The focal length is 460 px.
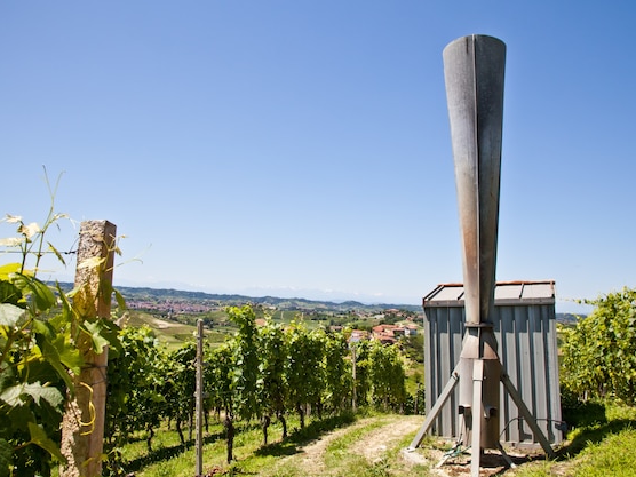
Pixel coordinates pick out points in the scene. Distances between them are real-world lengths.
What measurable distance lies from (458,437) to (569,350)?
609cm

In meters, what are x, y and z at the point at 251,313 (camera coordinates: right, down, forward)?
(-1.44, 1.63, 9.94)

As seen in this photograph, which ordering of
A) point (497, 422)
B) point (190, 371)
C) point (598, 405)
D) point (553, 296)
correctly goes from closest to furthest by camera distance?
point (497, 422), point (553, 296), point (598, 405), point (190, 371)

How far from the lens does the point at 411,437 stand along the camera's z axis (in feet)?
27.3

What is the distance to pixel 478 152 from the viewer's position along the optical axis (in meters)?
5.79

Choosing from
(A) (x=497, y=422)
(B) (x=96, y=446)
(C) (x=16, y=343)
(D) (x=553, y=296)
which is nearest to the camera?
(C) (x=16, y=343)

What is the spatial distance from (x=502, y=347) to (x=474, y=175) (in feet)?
10.6

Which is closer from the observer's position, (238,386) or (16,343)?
(16,343)

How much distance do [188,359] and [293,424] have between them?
337 cm

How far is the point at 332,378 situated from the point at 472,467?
8.42 metres

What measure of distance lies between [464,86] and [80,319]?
559cm

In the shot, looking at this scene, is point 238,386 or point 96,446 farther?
point 238,386

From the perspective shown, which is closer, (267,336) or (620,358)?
(620,358)

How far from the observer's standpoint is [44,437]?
38.9 inches

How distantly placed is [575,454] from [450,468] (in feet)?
5.70

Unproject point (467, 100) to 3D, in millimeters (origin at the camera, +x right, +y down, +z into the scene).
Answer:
(1883, -1745, 5809)

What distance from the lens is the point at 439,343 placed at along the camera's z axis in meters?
7.92

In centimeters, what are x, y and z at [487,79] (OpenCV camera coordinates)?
(212, -198, 574)

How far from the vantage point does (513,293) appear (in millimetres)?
7769

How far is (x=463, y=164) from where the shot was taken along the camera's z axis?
5906 millimetres

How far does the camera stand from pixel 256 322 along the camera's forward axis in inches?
413

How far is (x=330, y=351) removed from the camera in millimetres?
13382

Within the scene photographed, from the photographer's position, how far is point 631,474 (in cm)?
505
